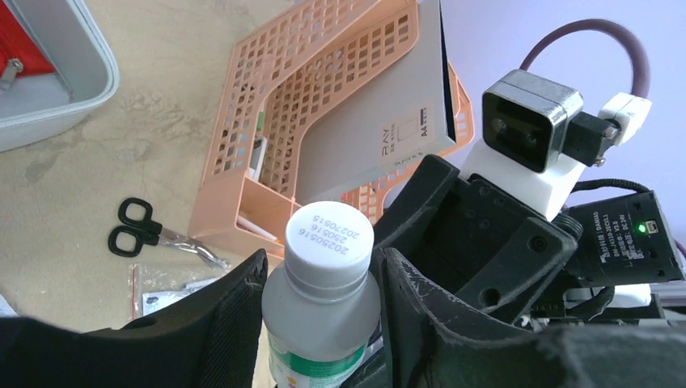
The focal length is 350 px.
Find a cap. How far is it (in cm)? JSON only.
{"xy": [329, 230], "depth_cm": 11.1}
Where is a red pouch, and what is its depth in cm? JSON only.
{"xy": [24, 62], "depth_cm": 29.4}
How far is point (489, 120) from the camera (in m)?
0.19
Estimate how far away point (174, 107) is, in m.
0.44
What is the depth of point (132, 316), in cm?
35.0
